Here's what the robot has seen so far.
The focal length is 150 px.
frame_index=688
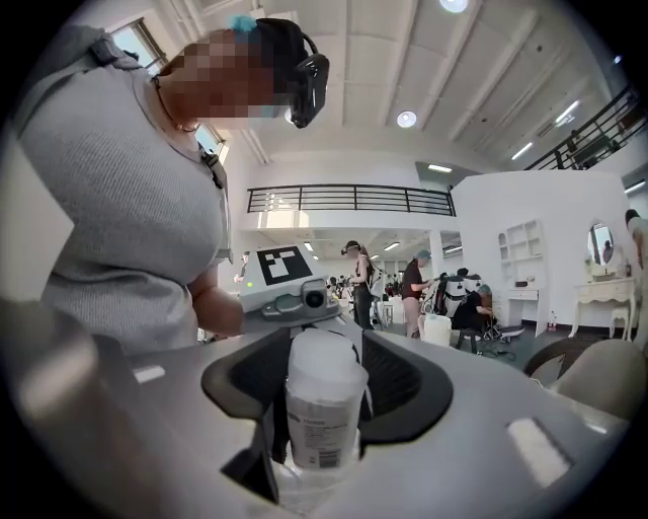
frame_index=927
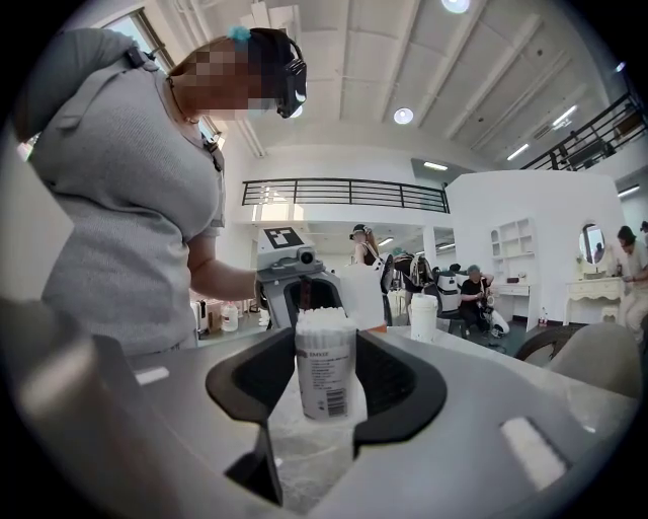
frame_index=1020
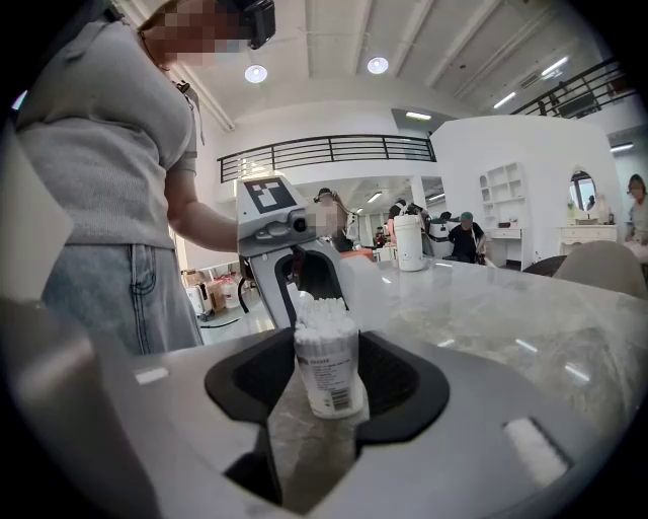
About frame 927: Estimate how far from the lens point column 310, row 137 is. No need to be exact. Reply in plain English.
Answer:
Point column 310, row 137 sits about 14 feet away.
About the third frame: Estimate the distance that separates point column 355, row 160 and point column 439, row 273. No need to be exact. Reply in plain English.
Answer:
Best guess: 13 feet.
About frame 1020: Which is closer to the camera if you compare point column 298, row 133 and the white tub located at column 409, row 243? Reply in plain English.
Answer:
The white tub located at column 409, row 243 is the nearer one.
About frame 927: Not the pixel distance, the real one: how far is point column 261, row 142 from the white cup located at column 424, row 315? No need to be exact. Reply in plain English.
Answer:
It comes to 19 feet.
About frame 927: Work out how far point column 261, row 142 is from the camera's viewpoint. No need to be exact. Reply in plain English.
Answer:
Point column 261, row 142 sits about 13 feet away.
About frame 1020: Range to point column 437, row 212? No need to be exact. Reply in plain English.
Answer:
It's about 19 feet away.
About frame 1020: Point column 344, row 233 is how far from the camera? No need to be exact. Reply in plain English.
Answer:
Approximately 7 feet.
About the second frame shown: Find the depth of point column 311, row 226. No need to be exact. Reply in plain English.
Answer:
Around 14 feet.
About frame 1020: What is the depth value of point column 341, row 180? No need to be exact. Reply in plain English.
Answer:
12 feet or so.
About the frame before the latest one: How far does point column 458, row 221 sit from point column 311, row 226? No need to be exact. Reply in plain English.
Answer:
Estimated: 14 feet.
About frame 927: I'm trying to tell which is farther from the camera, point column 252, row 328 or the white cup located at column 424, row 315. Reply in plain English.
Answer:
Point column 252, row 328 sits farther back.
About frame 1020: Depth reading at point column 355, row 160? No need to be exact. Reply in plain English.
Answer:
It's about 11 feet away.
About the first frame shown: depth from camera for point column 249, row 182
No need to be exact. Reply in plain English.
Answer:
It's about 13 feet away.
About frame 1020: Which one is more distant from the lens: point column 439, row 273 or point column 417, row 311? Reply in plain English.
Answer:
Point column 439, row 273 lies farther out.
